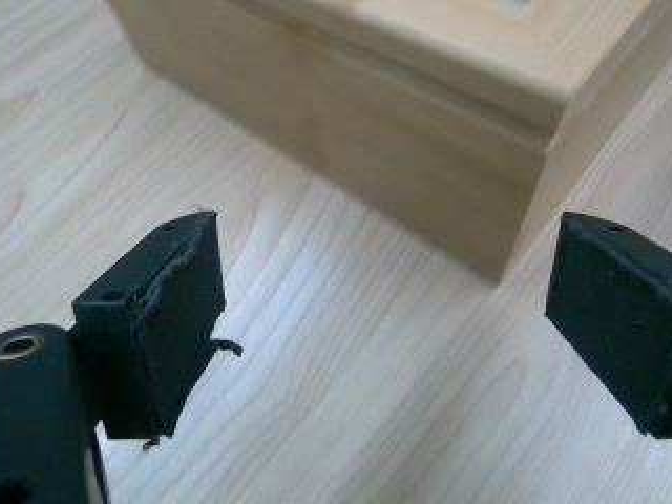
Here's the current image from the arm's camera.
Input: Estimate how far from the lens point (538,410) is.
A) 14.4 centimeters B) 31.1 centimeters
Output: A)
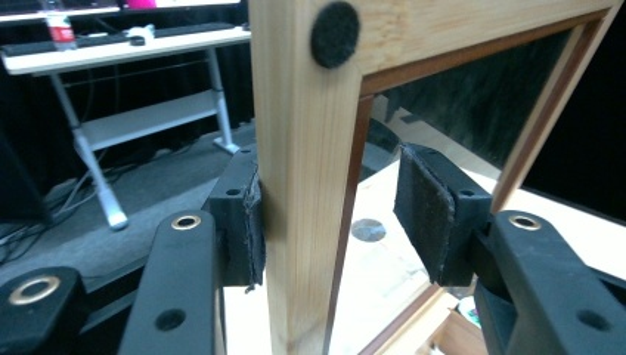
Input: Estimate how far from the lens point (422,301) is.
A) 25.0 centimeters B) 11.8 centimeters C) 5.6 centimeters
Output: A)
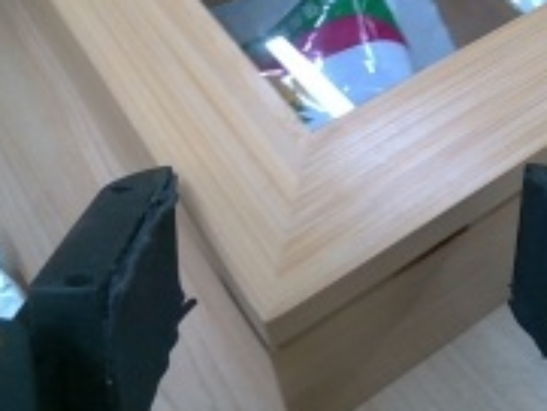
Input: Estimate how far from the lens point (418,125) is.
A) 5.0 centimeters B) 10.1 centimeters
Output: B)
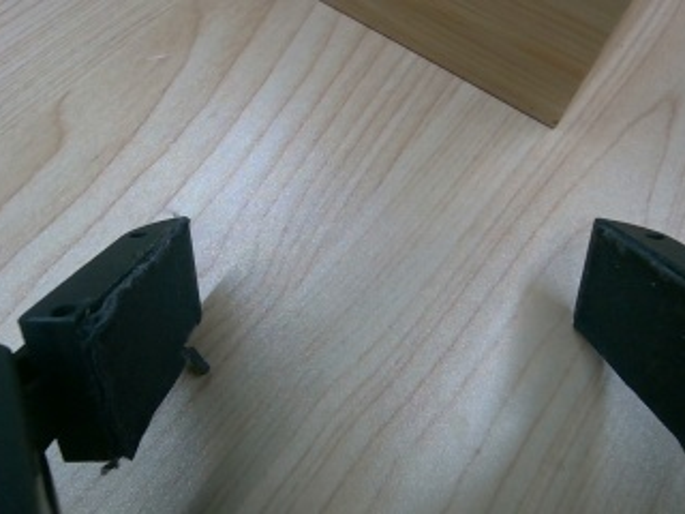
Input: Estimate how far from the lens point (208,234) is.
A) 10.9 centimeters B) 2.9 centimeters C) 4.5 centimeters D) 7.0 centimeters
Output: A)
